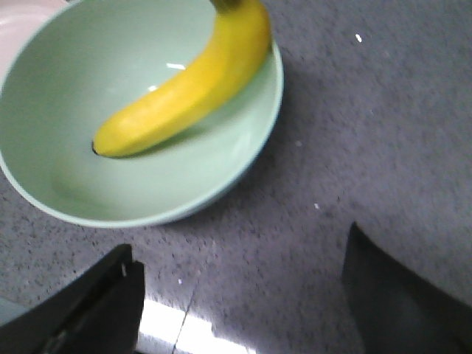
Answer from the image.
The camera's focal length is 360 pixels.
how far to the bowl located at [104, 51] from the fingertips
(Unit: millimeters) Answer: 259
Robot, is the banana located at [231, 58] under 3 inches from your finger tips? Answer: no
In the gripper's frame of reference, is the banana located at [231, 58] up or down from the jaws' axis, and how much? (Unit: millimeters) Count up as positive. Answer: 54
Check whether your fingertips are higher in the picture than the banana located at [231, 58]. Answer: no
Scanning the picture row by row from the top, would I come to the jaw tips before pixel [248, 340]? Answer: yes
